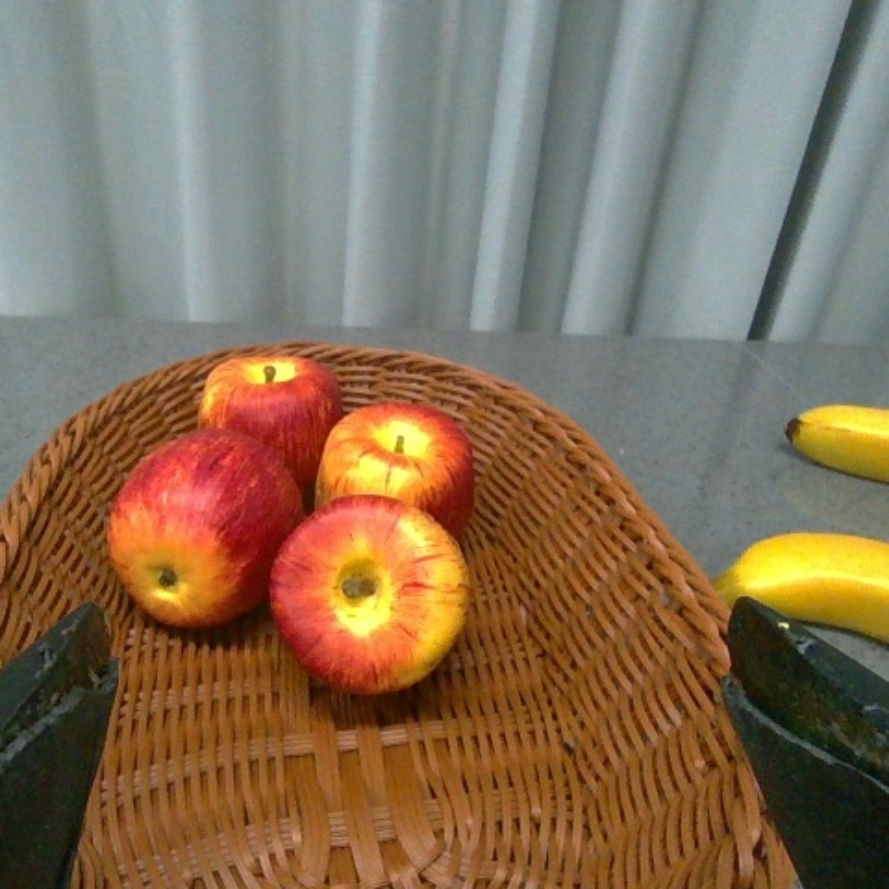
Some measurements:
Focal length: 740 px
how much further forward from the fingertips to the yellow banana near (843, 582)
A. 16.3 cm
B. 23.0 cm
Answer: A. 16.3 cm
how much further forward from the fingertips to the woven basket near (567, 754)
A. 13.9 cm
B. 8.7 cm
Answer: B. 8.7 cm
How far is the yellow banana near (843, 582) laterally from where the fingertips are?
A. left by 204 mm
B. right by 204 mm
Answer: B. right by 204 mm
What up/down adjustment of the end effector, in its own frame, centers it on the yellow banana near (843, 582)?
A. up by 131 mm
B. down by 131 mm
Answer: B. down by 131 mm
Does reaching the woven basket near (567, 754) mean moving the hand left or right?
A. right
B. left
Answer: A. right
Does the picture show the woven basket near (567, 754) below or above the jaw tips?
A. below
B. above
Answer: A. below
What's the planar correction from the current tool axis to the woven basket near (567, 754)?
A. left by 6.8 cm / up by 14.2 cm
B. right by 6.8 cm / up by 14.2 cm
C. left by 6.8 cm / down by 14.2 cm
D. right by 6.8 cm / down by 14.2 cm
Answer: D. right by 6.8 cm / down by 14.2 cm
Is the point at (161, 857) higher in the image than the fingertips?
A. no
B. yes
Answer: A. no
